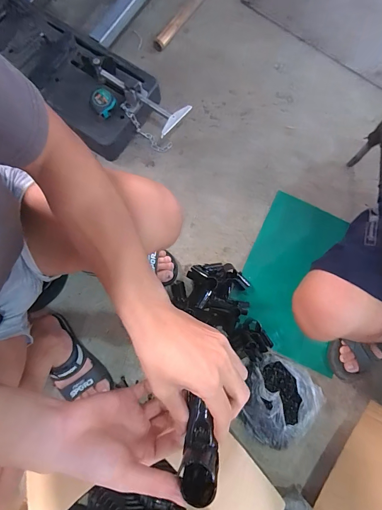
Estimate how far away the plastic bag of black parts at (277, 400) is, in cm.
73.6
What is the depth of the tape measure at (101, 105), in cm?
79.8
